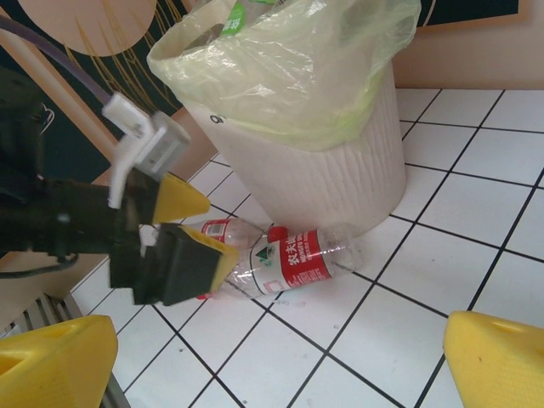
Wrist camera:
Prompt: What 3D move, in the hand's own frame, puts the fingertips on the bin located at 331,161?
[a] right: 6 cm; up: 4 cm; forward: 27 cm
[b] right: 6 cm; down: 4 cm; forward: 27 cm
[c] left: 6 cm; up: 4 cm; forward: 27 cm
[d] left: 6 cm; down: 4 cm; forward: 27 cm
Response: b

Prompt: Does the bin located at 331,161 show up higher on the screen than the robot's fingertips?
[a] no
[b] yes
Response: b

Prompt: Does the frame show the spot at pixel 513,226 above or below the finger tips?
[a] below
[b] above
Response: b

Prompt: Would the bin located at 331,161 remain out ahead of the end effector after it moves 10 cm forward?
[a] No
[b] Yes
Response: b

